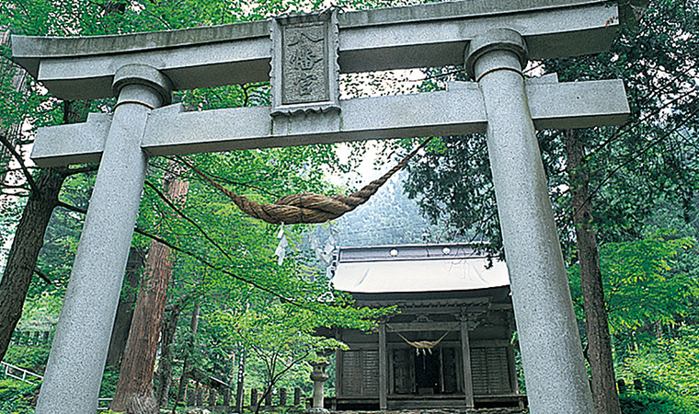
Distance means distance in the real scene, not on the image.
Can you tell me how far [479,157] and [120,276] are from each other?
634 centimetres

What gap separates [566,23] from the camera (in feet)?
10.3

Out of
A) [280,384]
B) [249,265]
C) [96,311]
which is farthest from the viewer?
[280,384]

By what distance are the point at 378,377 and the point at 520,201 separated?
34.7ft

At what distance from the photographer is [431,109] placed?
10.0 ft

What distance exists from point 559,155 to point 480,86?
17.4 feet

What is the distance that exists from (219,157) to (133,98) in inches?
117

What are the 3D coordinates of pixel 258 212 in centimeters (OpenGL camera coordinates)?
(-68, -5, -341)

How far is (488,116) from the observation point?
2.99 meters

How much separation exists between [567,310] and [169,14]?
491 cm

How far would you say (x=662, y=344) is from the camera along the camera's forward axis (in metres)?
12.8

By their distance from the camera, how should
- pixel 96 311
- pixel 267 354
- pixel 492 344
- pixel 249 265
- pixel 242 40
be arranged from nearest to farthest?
pixel 96 311 < pixel 242 40 < pixel 249 265 < pixel 267 354 < pixel 492 344

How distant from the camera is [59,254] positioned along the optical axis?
15.5m

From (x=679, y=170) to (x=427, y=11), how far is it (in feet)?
14.0

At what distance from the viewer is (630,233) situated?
7328 millimetres

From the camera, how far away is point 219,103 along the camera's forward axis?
5660 mm

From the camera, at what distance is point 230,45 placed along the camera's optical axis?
3436mm

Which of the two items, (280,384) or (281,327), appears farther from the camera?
(280,384)

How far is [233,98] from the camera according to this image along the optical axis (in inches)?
228

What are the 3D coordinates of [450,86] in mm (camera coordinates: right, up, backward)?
(697, 831, -3127)

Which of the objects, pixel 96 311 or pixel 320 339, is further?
pixel 320 339

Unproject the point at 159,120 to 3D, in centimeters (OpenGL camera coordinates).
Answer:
(-139, 64, -330)

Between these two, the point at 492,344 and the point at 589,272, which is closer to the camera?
the point at 589,272
